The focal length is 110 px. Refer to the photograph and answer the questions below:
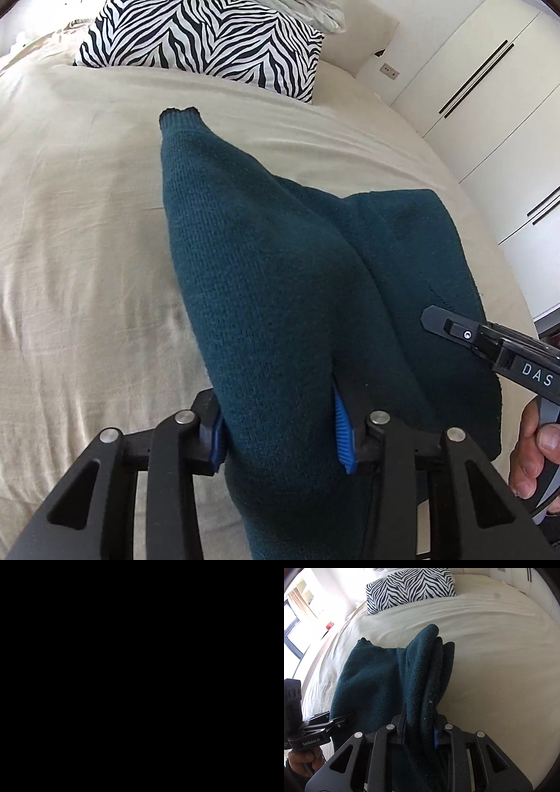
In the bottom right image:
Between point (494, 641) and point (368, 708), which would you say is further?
point (494, 641)

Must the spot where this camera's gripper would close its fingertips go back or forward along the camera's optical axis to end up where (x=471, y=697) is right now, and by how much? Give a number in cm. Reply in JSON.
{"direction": "forward", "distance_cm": 2.6}

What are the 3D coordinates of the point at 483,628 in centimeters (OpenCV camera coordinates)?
(17.5, -14.0, 22.3)

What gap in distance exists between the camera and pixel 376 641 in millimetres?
318

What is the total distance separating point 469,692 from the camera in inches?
6.33

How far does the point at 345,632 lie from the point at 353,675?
63.3cm

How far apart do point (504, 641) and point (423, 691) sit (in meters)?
0.252

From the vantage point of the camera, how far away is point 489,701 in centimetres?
14.2

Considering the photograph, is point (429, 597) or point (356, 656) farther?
point (429, 597)

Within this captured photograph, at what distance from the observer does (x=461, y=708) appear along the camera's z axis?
5.98 inches

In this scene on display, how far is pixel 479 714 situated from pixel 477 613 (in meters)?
0.319

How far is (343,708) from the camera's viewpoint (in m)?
0.130

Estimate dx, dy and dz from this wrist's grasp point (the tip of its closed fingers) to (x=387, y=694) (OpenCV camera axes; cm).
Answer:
(-4.5, -1.7, 1.3)

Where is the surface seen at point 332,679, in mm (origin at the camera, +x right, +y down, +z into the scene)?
(-329, -1, 304)

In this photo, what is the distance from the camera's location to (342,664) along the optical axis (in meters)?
0.326

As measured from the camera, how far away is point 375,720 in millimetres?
127

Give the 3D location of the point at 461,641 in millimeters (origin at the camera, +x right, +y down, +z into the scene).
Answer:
(98, -89, 220)

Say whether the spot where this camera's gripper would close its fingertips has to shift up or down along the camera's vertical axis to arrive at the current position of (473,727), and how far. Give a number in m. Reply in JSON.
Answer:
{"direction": "down", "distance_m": 0.035}

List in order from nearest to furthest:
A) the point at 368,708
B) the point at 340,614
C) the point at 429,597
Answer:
the point at 368,708 → the point at 429,597 → the point at 340,614

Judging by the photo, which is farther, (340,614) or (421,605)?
(340,614)

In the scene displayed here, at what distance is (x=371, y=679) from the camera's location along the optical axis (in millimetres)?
151

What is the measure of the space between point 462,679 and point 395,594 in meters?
0.626

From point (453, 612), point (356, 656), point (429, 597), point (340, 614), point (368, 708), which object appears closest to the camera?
point (368, 708)

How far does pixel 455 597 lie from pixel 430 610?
19.8 cm

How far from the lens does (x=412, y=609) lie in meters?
0.390

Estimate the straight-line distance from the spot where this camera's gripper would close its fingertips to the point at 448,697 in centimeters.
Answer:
6.2
